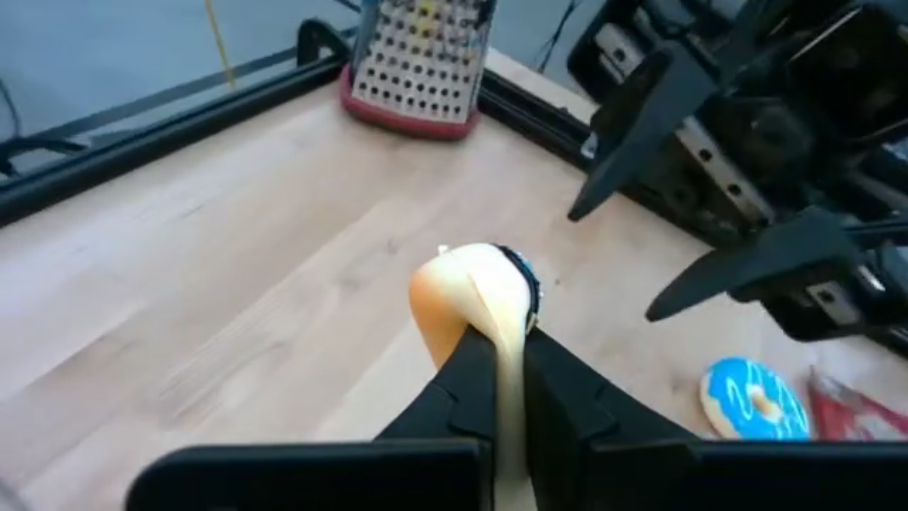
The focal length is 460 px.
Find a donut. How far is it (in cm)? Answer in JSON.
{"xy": [755, 410], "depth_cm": 34.5}
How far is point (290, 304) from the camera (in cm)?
33.2
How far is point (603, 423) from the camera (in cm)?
6.1
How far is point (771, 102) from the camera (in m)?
0.182
